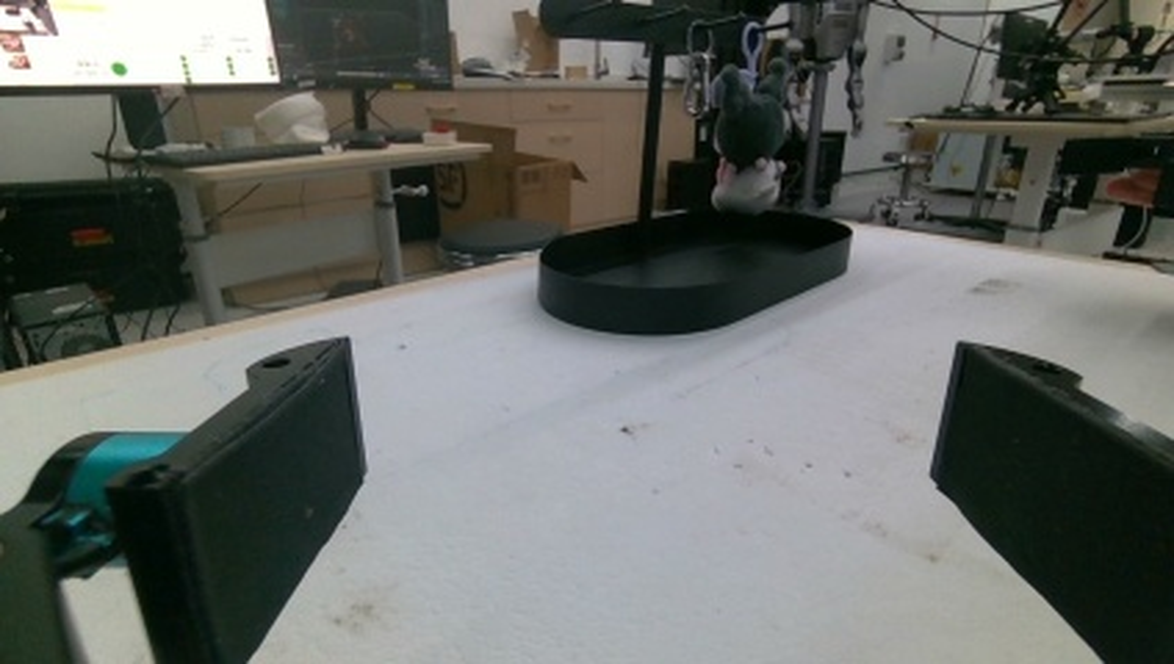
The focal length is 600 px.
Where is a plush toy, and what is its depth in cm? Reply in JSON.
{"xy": [751, 120], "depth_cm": 49.7}
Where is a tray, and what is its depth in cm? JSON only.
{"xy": [640, 269], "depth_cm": 49.0}
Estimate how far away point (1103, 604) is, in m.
0.064
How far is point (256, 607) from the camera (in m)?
0.064
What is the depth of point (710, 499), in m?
0.217
